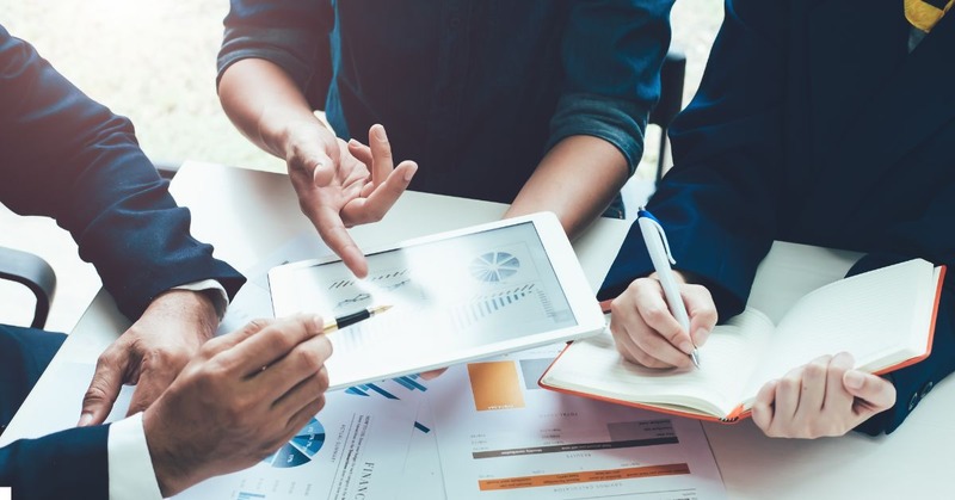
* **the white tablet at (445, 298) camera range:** 90.3 centimeters
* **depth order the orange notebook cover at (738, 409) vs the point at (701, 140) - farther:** The point at (701, 140)
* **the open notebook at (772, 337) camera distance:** 92.2 centimeters
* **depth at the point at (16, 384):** 106.2 centimeters
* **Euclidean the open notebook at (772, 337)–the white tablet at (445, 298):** 23.8 centimeters
